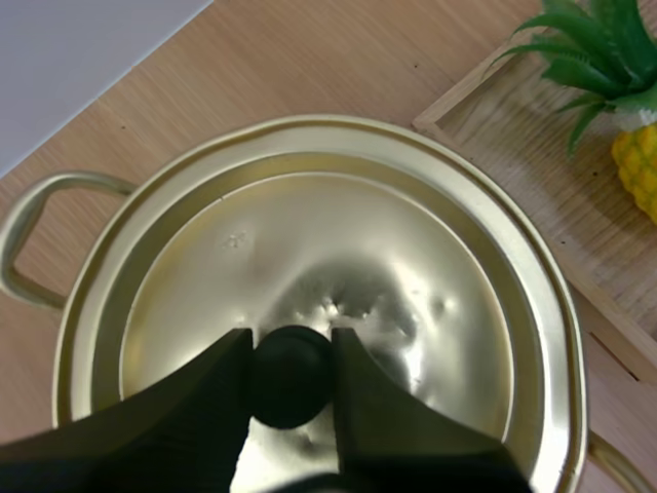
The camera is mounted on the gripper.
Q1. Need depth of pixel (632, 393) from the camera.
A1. ~18.5 centimetres.

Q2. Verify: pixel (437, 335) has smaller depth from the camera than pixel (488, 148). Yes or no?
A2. Yes.

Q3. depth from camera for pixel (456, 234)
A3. ~13.4 centimetres.

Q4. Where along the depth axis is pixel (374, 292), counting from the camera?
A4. ~13.3 centimetres.

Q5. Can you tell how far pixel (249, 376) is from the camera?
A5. ~11.2 centimetres.

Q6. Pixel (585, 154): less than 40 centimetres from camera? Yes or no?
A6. Yes.

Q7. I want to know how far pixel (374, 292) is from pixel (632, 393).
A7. ~14.7 centimetres.

